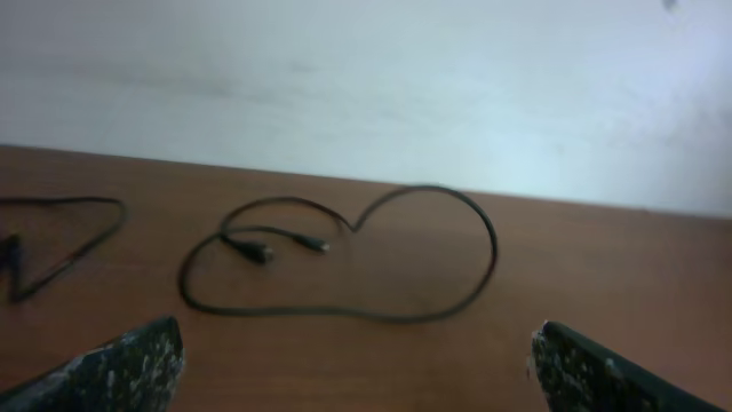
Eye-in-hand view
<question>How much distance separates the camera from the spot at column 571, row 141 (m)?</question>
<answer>Around 0.638m.</answer>
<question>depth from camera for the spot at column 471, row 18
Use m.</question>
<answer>0.541m.</answer>
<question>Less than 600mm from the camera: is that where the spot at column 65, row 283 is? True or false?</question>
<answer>True</answer>
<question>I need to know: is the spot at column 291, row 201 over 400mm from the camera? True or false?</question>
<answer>True</answer>
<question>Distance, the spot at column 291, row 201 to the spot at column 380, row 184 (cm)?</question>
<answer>16.8cm</answer>
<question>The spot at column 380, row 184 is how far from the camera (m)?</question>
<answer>Roughly 0.642m from the viewpoint.</answer>
